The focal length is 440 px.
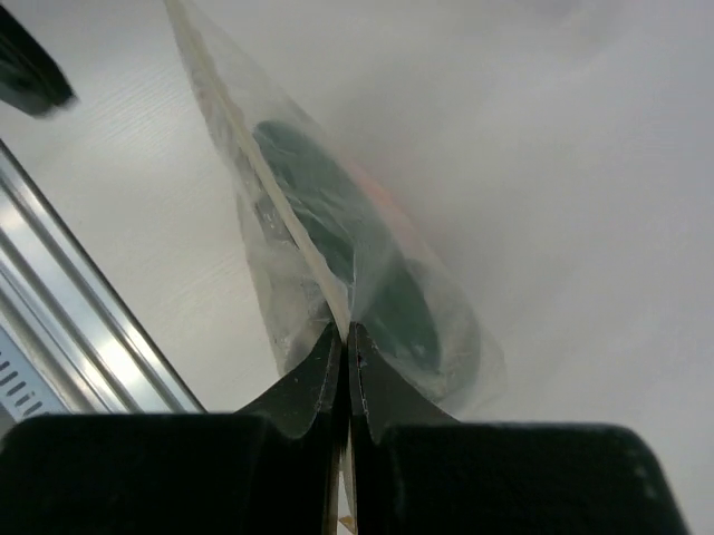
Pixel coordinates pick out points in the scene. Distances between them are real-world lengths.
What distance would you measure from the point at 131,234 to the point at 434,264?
10.89 inches

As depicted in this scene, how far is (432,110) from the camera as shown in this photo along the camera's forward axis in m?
0.413

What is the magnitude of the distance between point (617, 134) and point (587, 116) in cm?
3.6

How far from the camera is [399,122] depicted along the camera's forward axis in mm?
410

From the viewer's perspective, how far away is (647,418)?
433mm

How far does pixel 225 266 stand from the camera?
395 millimetres

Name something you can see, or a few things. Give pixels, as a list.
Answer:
- bag (292, 229)

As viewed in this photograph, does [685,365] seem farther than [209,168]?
Yes

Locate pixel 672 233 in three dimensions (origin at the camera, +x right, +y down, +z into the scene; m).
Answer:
(0.318, -0.038, 0.436)

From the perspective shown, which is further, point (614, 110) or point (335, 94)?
point (614, 110)

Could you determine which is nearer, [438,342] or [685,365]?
[438,342]

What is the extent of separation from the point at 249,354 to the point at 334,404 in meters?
0.330

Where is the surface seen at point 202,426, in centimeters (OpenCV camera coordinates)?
(-1.2, 1.2, 3.3)

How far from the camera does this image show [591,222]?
0.428 metres

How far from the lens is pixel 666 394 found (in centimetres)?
43.5

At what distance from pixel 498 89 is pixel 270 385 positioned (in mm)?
353

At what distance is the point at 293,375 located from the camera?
0.323 feet

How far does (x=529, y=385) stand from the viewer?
0.422 meters
